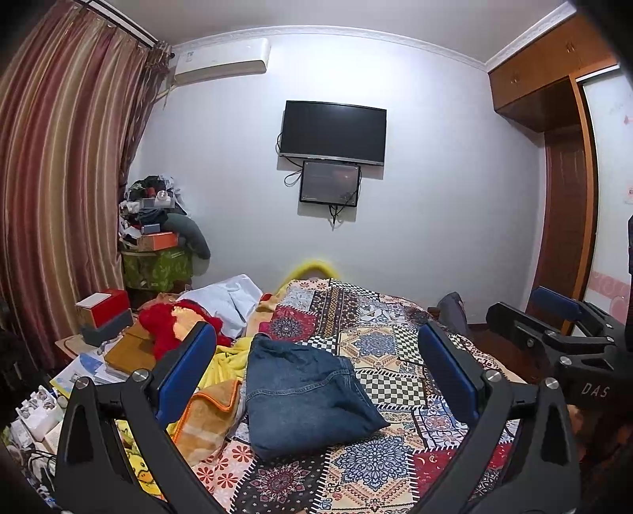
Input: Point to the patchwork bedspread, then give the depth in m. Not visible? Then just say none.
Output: (396, 356), 0.60m
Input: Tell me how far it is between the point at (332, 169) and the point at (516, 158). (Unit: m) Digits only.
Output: 1.80
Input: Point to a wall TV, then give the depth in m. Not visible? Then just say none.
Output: (332, 133), 1.58m
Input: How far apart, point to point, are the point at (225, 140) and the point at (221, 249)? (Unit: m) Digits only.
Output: 0.89
